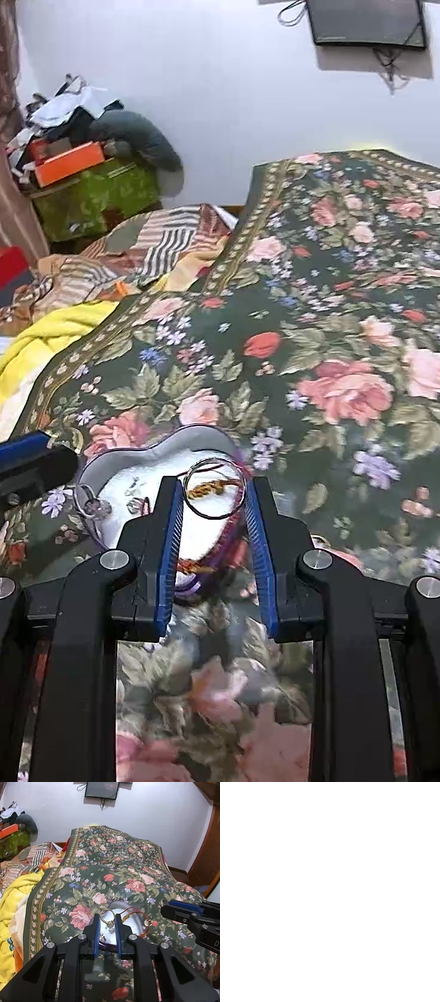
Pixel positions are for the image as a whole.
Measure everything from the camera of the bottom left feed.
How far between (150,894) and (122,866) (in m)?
0.142

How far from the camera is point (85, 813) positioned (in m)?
1.071

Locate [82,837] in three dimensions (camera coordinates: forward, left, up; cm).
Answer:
(55.0, 16.2, 32.8)

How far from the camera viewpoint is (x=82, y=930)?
0.610 feet

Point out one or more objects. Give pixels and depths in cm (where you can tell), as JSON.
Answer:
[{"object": "red beaded bracelet", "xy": [134, 913]}, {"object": "heart-shaped purple tin", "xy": [134, 925], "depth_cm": 18.9}, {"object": "gold charm ring", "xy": [107, 917]}]

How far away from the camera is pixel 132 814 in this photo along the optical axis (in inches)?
44.58

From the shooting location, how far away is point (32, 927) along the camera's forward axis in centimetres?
17.7

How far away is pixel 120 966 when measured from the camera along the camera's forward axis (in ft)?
0.474

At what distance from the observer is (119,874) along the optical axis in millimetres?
298

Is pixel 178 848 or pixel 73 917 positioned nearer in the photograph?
pixel 73 917

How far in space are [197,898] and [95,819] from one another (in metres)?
1.434

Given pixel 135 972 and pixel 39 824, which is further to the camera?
pixel 39 824

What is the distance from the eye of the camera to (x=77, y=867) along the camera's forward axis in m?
0.307

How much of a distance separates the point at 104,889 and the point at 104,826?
68.9 centimetres

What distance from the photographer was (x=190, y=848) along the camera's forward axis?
1.548 metres

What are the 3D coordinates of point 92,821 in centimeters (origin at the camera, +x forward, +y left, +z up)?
(117.7, 23.6, 96.3)

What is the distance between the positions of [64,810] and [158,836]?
4.869 feet

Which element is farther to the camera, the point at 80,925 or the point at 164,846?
the point at 164,846
